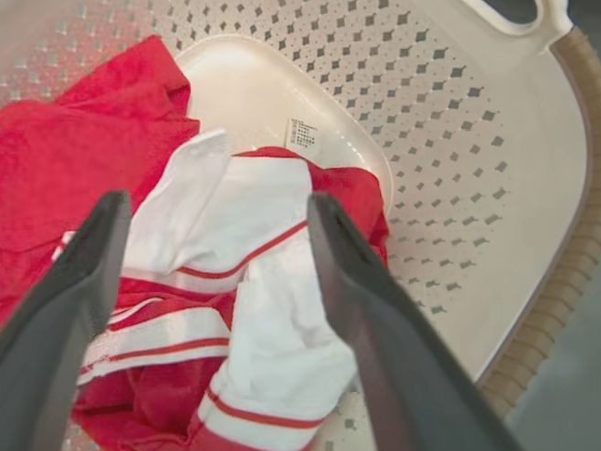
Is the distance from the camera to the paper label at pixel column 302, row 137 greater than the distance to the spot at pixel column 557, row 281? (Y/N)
Y
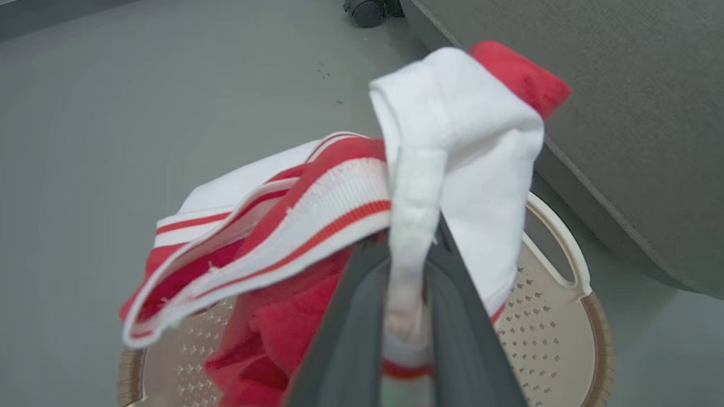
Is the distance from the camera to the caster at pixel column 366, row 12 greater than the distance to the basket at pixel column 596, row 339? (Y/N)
Y
